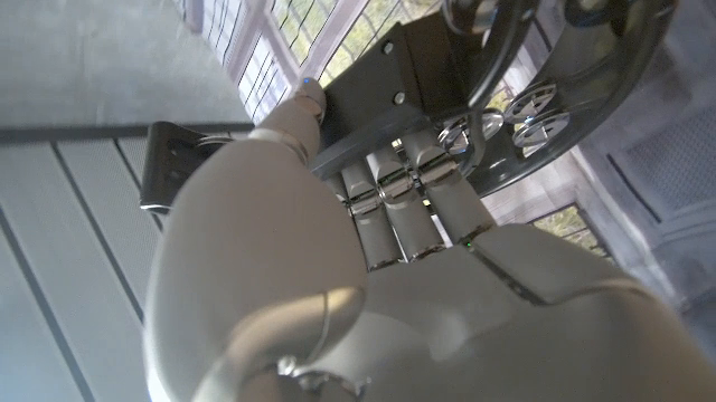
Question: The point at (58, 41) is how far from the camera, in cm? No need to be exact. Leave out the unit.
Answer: 90

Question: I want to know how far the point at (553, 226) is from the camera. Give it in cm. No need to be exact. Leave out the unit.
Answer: 46

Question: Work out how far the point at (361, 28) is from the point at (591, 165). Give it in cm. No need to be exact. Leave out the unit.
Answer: 48

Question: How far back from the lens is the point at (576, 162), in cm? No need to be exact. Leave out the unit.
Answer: 42

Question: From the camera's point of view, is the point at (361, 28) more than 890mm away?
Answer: No.

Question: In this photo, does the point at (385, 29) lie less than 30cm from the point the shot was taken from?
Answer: No.

